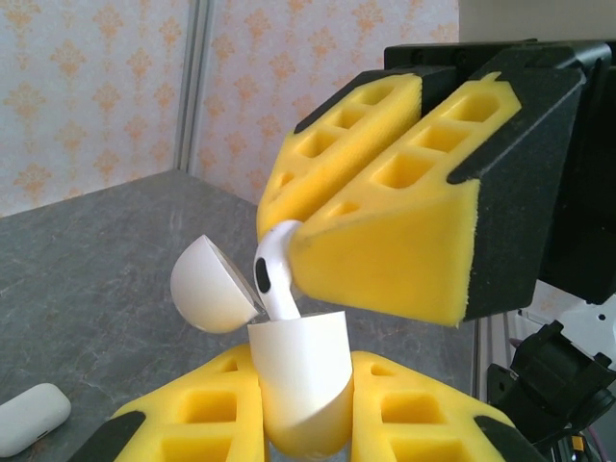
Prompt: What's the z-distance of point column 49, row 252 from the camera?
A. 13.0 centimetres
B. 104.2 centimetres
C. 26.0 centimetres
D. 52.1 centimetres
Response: D

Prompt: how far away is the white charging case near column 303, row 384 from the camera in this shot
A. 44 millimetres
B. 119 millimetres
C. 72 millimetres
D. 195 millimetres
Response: C

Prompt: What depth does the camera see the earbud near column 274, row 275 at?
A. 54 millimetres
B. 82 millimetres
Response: B

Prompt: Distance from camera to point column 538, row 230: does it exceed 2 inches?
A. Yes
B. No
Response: A

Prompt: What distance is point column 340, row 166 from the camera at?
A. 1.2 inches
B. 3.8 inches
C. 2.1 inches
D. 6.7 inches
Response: B

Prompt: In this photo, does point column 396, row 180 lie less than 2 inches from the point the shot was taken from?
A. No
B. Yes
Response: A

